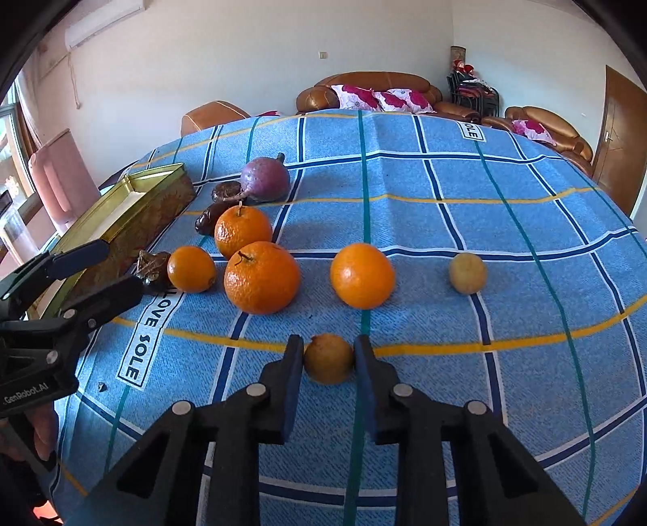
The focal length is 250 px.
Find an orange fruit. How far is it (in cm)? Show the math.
Pixel: (362, 276)
Edge pixels: (338, 252), (385, 300)
Size in pixels = √((385 − 338)² + (300 − 252)²) = 67 px
Actual size ≈ 3.9 cm
Distance = focal length × actual size ÷ size in pixels = 250 × 3.9 ÷ 67 = 14.6 cm
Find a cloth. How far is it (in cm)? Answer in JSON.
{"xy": [434, 179], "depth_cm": 23.7}
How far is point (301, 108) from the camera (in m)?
2.105
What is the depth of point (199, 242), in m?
0.221
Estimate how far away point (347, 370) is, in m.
0.113
